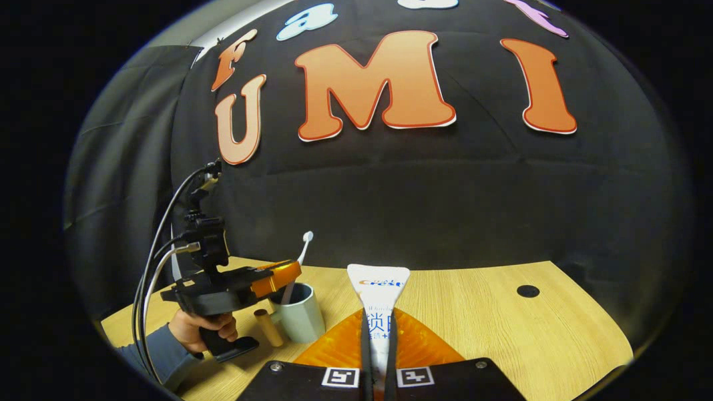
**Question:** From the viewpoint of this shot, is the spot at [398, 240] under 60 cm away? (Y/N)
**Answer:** Y

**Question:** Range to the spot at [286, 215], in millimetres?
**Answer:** Approx. 568 mm

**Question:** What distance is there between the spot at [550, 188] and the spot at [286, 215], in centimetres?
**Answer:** Approx. 65.5 cm

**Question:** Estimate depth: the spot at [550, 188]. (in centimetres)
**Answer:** Approx. 31.6 cm

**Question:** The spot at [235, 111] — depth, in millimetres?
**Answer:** Approx. 583 mm

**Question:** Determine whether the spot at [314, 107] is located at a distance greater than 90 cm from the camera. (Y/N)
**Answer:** N

